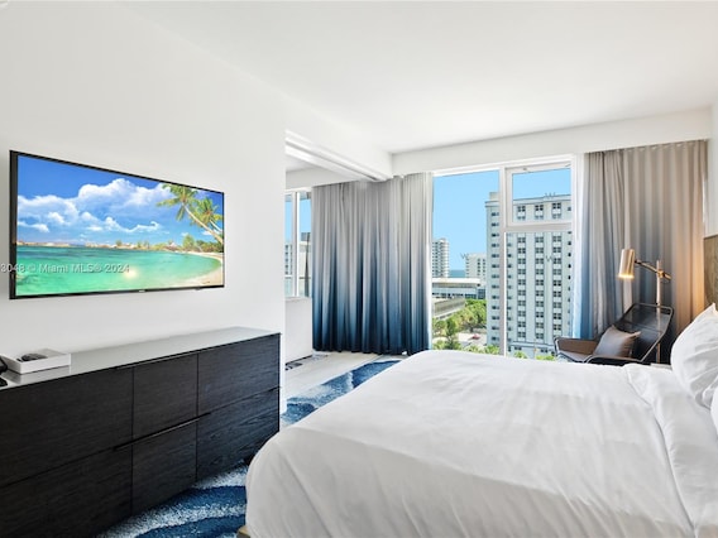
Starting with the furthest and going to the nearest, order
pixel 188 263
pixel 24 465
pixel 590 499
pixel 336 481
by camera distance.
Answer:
pixel 188 263 > pixel 24 465 > pixel 336 481 > pixel 590 499

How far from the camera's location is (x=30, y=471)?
1.58 meters

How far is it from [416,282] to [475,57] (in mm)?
2924

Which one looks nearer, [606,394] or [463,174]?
[606,394]

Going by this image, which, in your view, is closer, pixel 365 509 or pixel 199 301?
pixel 365 509

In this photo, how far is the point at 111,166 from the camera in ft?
7.33

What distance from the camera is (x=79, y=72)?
2093mm

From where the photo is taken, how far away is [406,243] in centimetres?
530

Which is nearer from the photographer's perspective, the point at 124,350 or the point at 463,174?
the point at 124,350

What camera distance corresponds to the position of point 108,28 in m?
2.22

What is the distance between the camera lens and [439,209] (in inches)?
208

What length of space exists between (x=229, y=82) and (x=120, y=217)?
1.31m

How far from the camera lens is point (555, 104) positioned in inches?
140

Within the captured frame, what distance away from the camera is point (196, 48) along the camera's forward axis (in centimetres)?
269

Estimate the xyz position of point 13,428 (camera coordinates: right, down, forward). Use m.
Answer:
(-1.27, 0.59, 1.53)

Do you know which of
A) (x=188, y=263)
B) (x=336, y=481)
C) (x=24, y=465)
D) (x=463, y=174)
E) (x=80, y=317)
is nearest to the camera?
(x=336, y=481)

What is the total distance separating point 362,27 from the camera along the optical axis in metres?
2.44

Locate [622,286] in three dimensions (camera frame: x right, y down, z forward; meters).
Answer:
(2.66, 0.17, 4.00)

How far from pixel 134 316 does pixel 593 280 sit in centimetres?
411

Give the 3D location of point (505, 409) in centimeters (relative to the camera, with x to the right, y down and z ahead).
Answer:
(60, 58, 165)

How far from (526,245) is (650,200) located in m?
1.28

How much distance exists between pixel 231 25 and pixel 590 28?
216 centimetres

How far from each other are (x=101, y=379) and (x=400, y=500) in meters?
1.38
